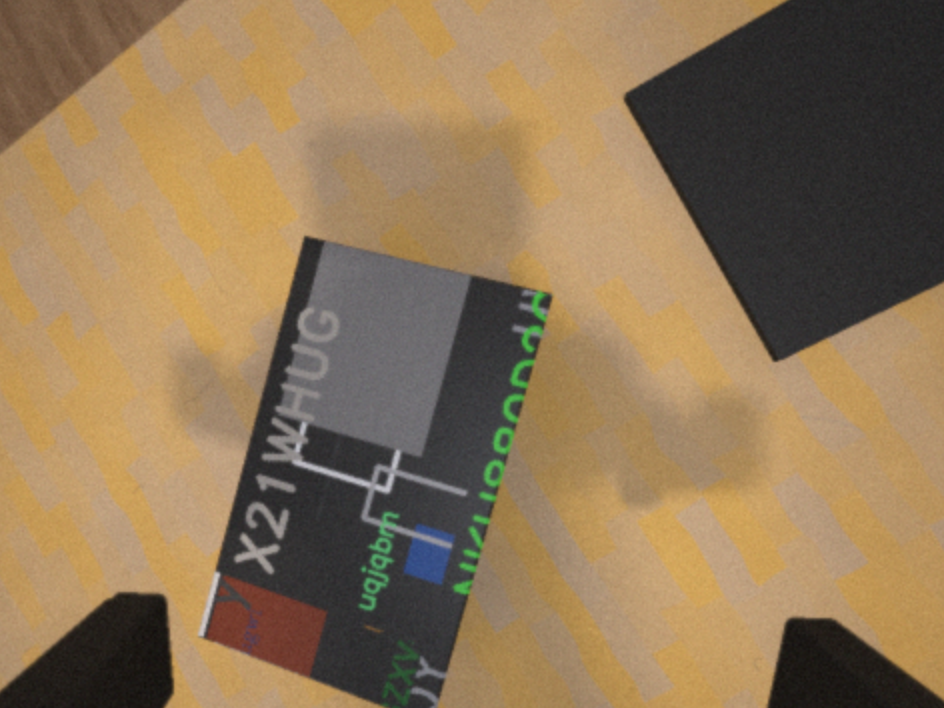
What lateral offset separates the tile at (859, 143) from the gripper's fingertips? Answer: 11.1 cm right.
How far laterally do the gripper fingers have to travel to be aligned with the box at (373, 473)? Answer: 2.1 cm left.
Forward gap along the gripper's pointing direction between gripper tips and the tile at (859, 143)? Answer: 8.1 cm.
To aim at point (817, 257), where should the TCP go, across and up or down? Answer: 10.0 cm right / 6.8 cm up.
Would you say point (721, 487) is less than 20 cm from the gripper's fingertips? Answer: Yes.
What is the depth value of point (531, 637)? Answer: 15.6 cm.
